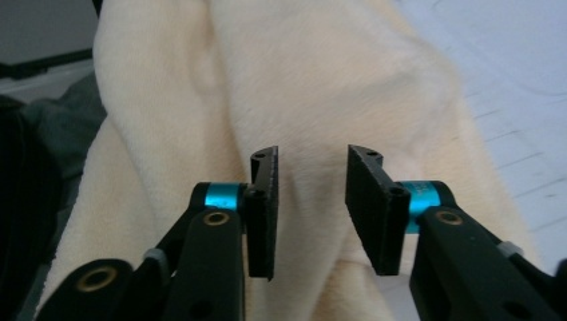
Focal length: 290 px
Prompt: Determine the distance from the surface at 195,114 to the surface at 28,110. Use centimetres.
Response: Just about 25.5 cm.

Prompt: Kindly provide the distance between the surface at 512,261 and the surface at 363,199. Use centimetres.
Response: ~3.9 cm

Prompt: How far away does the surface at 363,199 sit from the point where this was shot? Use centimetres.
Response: 9.2 cm from the camera.

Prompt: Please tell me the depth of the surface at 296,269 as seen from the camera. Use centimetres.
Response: About 12.0 cm.

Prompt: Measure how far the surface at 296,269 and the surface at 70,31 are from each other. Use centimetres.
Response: roughly 156.9 cm

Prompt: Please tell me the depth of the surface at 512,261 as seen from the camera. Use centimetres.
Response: Somewhere near 6.3 cm.

